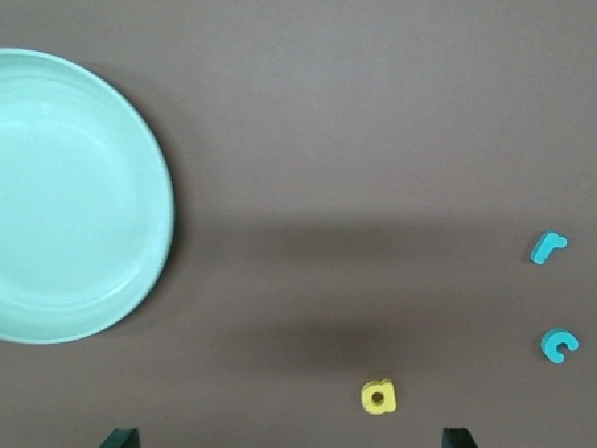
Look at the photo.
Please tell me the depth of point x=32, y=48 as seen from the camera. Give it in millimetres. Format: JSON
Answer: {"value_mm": 358}
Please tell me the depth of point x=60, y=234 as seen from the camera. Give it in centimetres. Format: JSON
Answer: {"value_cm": 37.0}
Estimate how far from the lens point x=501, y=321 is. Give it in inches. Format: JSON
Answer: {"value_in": 14.6}
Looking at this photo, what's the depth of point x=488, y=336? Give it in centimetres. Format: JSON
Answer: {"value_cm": 37.3}
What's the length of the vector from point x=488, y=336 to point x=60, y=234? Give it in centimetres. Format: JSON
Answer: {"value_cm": 32.0}
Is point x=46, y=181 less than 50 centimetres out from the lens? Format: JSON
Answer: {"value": true}
